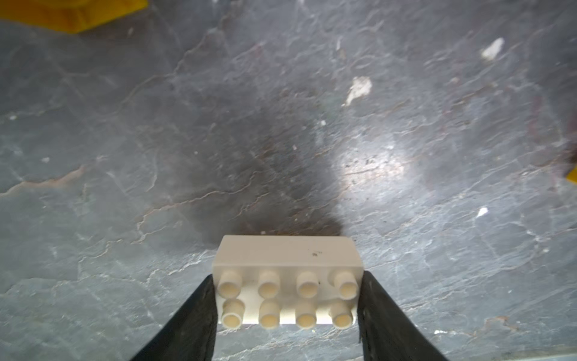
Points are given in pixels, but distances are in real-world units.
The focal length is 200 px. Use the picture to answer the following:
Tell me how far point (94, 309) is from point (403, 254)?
19.2 centimetres

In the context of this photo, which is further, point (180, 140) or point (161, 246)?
point (161, 246)

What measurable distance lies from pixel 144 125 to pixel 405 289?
162 millimetres

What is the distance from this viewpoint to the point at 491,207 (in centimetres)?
10.2

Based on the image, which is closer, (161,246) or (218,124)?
(218,124)

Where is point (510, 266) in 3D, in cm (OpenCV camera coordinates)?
(12.9, 5.1, 11.7)

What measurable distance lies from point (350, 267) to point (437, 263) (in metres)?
0.069

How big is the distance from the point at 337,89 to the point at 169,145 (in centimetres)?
7.6

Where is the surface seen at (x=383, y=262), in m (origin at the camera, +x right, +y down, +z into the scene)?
(0.054, 0.048, 0.115)

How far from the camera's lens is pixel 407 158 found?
93 mm

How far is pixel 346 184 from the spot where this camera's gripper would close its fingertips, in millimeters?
53

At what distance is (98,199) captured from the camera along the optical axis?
3.91 inches

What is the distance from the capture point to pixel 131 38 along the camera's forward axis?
0.246ft

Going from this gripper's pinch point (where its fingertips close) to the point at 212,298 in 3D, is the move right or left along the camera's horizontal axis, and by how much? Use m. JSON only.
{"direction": "left", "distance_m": 0.031}

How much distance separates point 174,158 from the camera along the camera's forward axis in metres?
0.092

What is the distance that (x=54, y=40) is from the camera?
75mm

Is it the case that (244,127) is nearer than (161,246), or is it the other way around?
(244,127)

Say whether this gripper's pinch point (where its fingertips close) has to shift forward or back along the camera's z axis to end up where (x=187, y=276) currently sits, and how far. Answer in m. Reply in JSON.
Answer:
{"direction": "forward", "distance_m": 0.023}

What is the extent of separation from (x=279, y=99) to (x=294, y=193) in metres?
0.041

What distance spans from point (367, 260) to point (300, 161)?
2.69 inches

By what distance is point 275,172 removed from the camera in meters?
0.095

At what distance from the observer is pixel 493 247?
111mm

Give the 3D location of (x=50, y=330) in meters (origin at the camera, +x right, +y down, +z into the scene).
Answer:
(-0.159, 0.099, 0.135)

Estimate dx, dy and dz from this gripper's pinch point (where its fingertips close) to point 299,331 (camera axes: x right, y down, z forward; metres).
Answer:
(0.007, 0.050, 0.041)

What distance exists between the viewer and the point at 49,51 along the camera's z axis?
0.250 feet
